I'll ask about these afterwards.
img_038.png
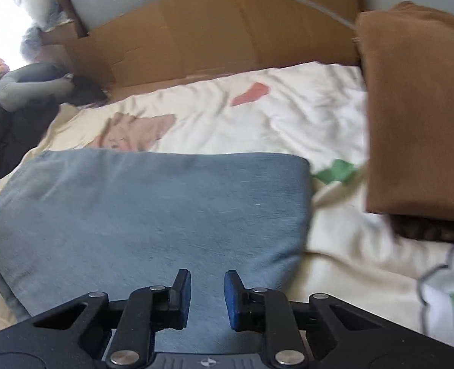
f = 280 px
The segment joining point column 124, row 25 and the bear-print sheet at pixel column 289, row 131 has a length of 0.587 m.
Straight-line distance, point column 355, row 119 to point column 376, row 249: 0.190 m.
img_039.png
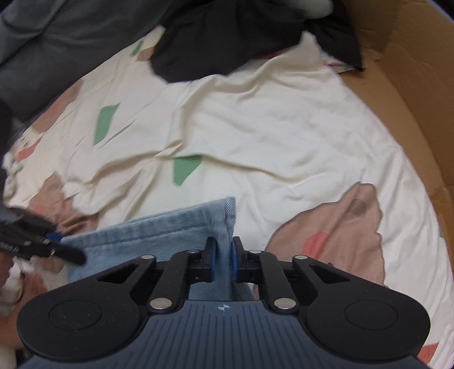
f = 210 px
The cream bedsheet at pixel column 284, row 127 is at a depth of 0.270 m.
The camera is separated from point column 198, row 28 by 0.286 m.
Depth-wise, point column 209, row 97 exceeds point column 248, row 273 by 0.198 m.
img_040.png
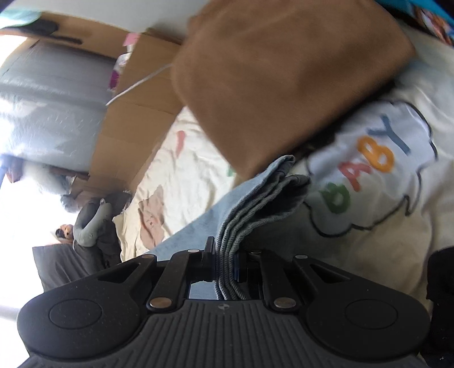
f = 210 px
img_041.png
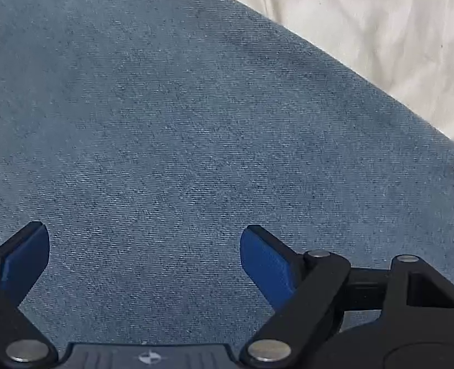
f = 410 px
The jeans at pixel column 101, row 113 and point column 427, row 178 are 0.198 m apart.
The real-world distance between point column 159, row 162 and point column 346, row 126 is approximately 0.107 m.
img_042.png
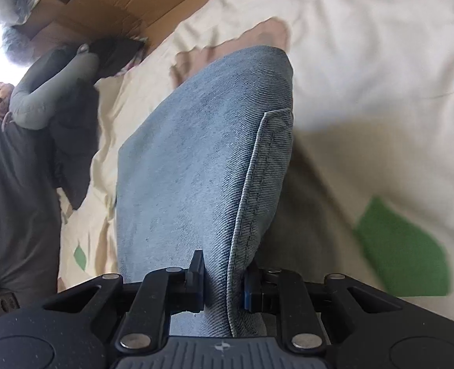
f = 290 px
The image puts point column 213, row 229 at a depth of 0.112 m.
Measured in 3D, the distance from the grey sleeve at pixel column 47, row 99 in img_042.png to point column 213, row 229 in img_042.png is 0.619 m.
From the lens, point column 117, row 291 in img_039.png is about 0.059 m away.
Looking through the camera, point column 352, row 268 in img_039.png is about 0.209 m away.
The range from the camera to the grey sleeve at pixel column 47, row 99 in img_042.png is 0.542 m.
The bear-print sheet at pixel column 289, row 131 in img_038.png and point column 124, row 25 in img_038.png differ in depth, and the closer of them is the bear-print sheet at pixel column 289, row 131 in img_038.png.
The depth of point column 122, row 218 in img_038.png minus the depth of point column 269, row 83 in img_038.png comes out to -0.163 m.
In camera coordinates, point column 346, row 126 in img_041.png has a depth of 0.227 m.
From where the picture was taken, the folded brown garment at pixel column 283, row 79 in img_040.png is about 0.193 m away.
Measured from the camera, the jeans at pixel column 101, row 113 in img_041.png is 0.224 m away.
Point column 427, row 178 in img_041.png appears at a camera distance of 0.229 m.
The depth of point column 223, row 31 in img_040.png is 0.222 m.
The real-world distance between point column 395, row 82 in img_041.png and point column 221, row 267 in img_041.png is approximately 0.163 m.
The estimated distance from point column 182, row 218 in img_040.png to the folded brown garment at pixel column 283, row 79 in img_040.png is 0.347 m.
